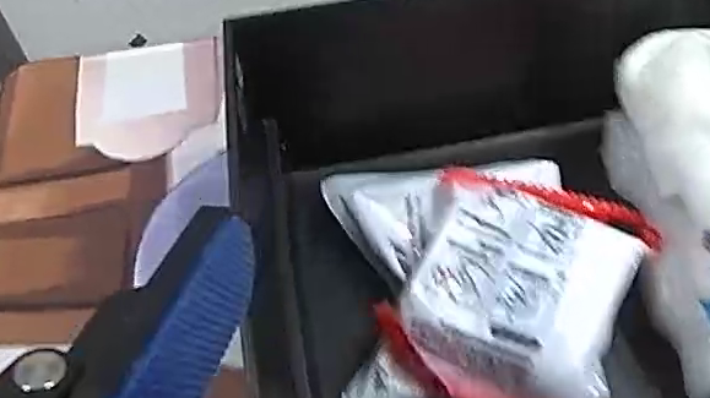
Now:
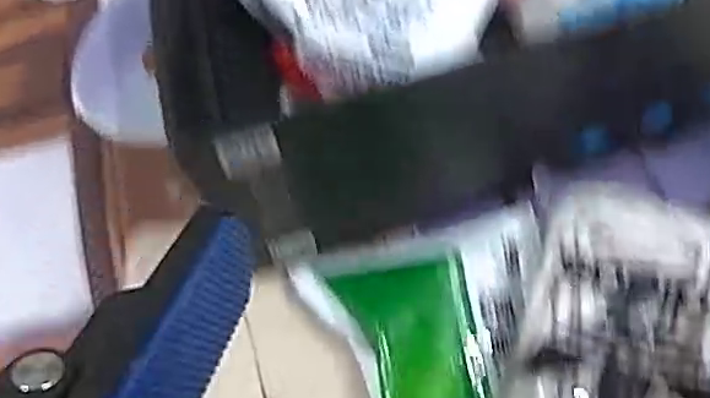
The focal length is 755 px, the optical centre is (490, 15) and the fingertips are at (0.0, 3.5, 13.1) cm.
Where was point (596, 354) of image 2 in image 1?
out of view
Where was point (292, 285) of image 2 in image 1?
out of view
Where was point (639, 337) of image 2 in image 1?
out of view
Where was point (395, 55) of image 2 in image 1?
[519, 347]
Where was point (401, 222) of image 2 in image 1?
out of view
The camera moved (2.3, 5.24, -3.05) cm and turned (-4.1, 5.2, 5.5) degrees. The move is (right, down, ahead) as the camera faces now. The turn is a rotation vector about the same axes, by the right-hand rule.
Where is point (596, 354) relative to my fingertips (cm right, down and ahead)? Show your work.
Match in image 1: out of view, so can't triangulate
Estimated depth ≈ 15.1 cm
Right of the camera ≈ 2.3 cm
Down from the camera ≈ 7.4 cm
Offset = (right, down, depth) − fingertips = (2.3, 7.4, 15.1) − (0.0, 3.5, 13.1) = (2.3, 3.9, 2.0) cm
Between the fingers? no
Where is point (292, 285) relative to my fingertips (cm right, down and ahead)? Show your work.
Match in image 1: out of view, so can't triangulate
Estimated depth ≈ 19.0 cm
Right of the camera ≈ -5.4 cm
Down from the camera ≈ 7.3 cm
Offset = (right, down, depth) − fingertips = (-5.4, 7.3, 19.0) − (0.0, 3.5, 13.1) = (-5.4, 3.8, 5.9) cm
Between the fingers? no
